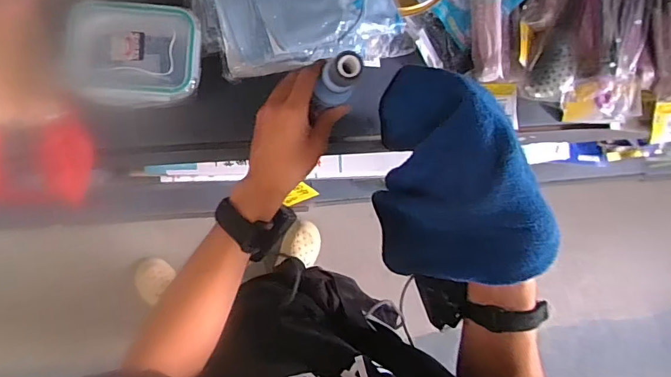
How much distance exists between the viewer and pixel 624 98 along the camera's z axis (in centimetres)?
57.1

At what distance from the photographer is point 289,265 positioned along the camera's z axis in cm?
147.3

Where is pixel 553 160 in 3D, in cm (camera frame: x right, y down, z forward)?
(53.5, -7.5, 120.9)

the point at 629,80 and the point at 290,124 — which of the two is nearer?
the point at 290,124

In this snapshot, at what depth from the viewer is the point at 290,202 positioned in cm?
104.8

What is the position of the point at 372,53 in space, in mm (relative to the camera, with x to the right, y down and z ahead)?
(41, -160, 532)

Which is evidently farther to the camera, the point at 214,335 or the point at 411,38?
the point at 411,38

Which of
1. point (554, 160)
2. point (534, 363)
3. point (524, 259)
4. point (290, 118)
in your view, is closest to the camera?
point (524, 259)

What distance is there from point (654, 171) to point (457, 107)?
5.737 ft

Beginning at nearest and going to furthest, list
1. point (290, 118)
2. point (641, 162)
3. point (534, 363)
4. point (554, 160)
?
1. point (290, 118)
2. point (534, 363)
3. point (554, 160)
4. point (641, 162)

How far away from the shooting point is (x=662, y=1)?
58.1 cm

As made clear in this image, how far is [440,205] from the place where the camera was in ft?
1.435

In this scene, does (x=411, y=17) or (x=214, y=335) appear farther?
(x=411, y=17)

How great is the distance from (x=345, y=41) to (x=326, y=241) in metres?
1.069

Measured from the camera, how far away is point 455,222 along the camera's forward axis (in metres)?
0.423

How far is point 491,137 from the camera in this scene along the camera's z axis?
0.374m

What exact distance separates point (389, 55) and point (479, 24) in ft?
0.357

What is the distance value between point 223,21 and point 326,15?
0.109 m

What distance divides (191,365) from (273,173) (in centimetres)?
20.8

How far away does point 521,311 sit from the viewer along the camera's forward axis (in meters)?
0.441

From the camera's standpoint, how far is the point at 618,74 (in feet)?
1.805

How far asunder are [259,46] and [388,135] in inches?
6.65

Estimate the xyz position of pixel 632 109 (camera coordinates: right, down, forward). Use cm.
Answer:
(35.1, -9.7, 58.8)
